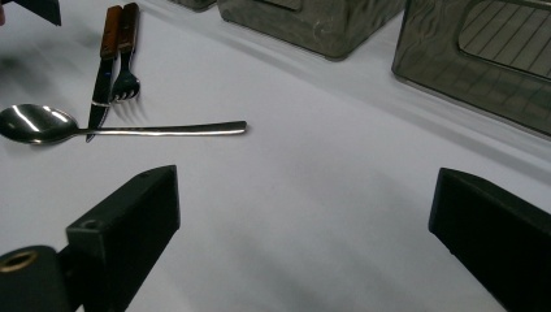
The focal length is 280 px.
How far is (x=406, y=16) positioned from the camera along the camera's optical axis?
0.17 metres

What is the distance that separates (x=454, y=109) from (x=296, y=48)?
12.8 cm

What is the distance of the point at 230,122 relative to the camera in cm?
19.2

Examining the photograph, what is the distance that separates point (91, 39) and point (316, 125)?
0.919 feet

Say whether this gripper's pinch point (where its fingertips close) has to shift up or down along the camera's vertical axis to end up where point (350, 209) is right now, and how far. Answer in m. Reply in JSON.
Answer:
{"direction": "down", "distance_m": 0.021}

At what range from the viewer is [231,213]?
0.15 m

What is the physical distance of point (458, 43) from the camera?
0.15m

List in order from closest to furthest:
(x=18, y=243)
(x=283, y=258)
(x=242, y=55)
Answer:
(x=283, y=258), (x=18, y=243), (x=242, y=55)

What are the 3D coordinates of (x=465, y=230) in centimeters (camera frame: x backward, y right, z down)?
(-7.8, 5.3, 2.1)

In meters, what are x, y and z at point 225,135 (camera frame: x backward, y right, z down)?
(-0.187, -0.033, -0.013)

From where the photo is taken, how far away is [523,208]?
0.07m

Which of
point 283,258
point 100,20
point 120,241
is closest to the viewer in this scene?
point 120,241

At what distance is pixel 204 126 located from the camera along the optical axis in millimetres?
195

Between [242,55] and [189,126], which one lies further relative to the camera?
[242,55]

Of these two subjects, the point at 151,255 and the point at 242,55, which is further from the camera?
the point at 242,55

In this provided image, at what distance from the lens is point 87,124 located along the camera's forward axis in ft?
0.71

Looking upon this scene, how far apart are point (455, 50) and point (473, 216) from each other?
12.1 cm

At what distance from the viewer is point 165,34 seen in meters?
0.29

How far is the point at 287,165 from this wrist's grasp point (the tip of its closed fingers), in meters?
0.05

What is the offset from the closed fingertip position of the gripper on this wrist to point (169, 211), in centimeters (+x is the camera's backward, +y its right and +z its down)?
(2.9, -4.0, 1.0)

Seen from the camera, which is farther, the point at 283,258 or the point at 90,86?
the point at 90,86

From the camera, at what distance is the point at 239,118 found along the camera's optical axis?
0.639ft

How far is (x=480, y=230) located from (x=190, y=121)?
0.18 meters

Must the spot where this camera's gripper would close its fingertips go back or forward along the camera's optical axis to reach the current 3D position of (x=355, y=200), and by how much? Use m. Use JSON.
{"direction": "forward", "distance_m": 0.033}

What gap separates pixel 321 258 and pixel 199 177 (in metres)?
0.08

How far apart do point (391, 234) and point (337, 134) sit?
67 mm

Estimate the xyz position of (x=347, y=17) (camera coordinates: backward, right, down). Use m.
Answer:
(-0.195, 0.050, -0.096)
